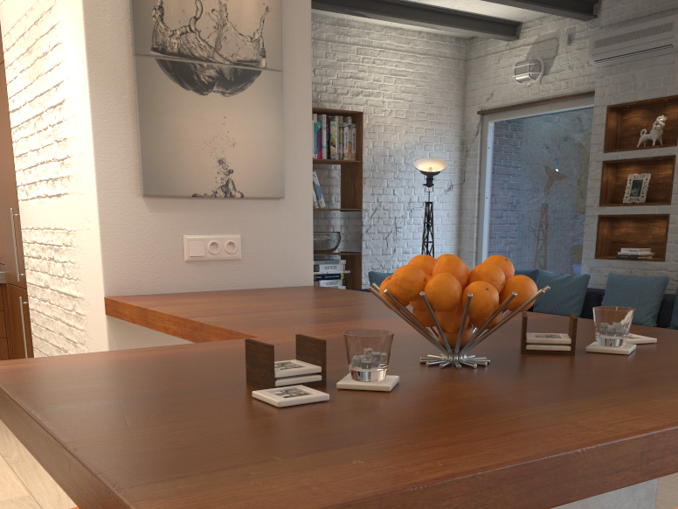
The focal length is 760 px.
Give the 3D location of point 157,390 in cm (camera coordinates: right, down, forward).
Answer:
(-32, 23, 131)

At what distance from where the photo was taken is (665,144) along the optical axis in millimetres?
6355

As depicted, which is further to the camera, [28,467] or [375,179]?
[375,179]

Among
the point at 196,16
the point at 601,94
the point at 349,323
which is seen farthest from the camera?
the point at 601,94

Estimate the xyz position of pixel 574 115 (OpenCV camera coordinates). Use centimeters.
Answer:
(215, -123, 745)

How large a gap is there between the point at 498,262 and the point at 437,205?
6.89 metres

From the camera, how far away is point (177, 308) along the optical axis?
2.67 m

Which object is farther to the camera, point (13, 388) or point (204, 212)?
point (204, 212)

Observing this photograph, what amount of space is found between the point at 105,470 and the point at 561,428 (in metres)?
0.62

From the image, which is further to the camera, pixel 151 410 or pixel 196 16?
pixel 196 16

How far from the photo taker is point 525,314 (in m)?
1.75

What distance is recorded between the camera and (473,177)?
842 centimetres

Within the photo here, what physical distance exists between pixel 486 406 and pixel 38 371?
0.89 m

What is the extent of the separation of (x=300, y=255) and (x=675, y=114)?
4189 mm

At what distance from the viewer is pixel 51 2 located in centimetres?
343

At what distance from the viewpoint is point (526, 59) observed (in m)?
7.73

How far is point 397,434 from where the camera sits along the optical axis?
103cm

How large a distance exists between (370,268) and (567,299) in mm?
2136

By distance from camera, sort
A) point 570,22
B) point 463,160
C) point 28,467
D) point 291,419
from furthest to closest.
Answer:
point 463,160
point 570,22
point 28,467
point 291,419

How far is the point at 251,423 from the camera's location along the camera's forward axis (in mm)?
1085

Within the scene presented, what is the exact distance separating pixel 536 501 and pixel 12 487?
125 inches

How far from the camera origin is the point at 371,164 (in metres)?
7.91

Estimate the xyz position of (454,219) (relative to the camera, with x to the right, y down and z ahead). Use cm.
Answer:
(125, -36, 853)
